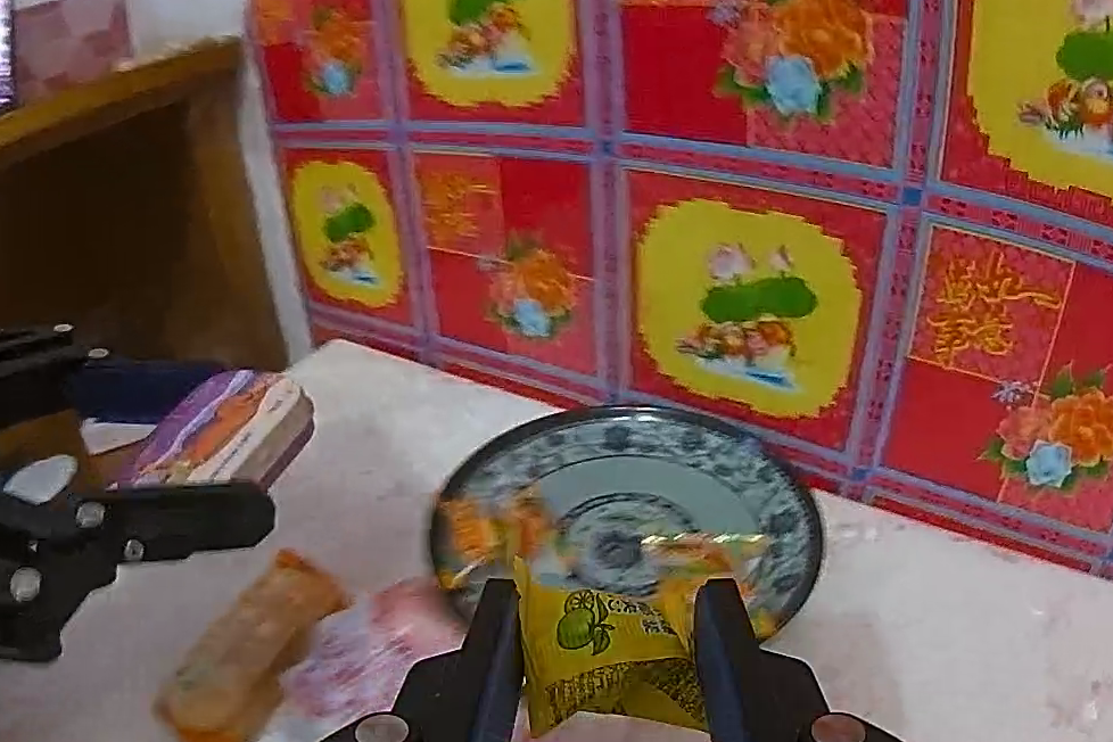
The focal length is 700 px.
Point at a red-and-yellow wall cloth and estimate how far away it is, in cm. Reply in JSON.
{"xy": [996, 83], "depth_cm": 21.7}
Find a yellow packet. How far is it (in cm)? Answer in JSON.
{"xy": [598, 653], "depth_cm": 11.6}
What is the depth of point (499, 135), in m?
0.350
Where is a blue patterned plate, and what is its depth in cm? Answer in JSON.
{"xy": [616, 473], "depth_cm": 35.3}
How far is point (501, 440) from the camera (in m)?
0.355
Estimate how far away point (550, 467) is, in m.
0.354
